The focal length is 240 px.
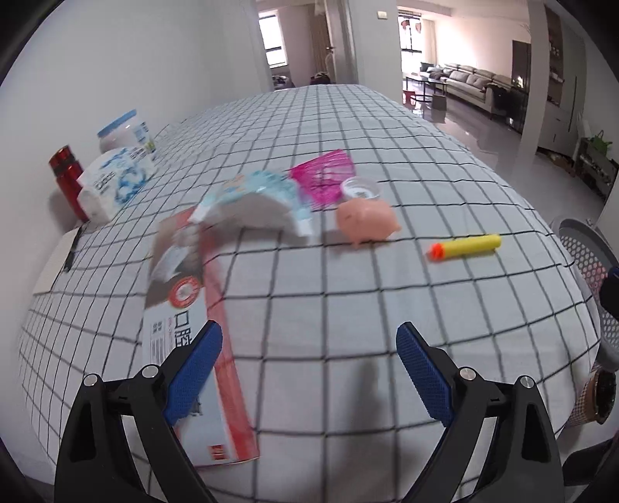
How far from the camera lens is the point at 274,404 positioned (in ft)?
0.389

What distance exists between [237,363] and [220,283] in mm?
72

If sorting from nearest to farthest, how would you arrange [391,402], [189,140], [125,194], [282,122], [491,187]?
[391,402]
[491,187]
[125,194]
[282,122]
[189,140]

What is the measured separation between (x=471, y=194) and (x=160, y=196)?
1.440 ft

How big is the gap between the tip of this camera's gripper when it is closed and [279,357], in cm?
3.4

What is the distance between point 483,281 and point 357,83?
225.3cm

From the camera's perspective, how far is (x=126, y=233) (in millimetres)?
269

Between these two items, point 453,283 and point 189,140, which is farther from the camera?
point 189,140

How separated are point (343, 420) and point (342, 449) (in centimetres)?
1.8

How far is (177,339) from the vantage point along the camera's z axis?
129 millimetres

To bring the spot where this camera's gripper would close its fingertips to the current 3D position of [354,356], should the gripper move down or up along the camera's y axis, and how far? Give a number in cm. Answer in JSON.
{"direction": "down", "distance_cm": 2.4}

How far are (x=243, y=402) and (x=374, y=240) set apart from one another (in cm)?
15.5

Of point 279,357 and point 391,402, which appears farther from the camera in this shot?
point 279,357

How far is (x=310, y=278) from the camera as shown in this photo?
0.577ft

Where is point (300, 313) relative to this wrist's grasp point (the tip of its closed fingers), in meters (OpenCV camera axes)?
(-0.006, 0.002, 0.027)

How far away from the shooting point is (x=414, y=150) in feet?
0.973

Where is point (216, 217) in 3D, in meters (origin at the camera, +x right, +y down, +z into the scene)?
(-0.079, -0.035, 0.187)

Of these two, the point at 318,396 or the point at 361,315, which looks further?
the point at 361,315

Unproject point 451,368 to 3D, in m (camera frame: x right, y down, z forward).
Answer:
(0.053, 0.041, 0.070)

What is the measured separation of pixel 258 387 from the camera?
127 millimetres

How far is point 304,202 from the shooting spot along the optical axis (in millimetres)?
208

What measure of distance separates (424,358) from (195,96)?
149.2 cm

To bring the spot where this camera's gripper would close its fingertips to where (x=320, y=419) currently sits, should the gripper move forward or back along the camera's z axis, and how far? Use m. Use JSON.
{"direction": "back", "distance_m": 0.020}

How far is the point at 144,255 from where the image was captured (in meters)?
0.225

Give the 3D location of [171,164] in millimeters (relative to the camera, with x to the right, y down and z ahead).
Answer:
(-294, -202, 415)

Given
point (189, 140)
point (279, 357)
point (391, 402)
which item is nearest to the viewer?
point (391, 402)

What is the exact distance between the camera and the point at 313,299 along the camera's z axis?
16.3 centimetres
